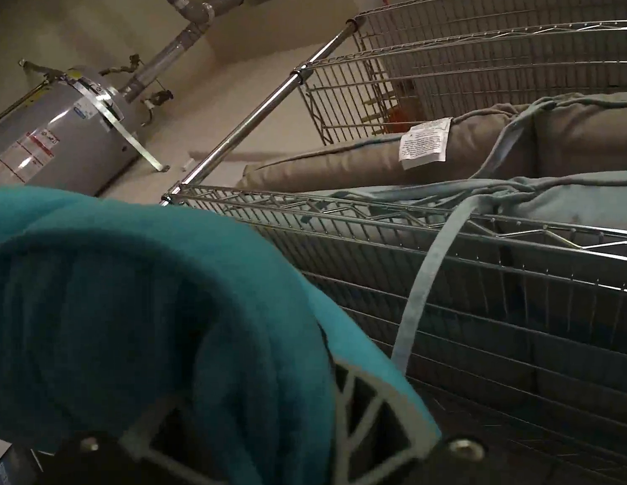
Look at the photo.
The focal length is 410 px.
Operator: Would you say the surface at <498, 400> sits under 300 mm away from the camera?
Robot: no
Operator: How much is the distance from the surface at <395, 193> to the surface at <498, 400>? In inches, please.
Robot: Roughly 15.2 in.
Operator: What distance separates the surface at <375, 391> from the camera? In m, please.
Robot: The surface at <375, 391> sits about 0.094 m away.
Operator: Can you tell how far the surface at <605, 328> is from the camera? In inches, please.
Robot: Its depth is about 13.6 in.
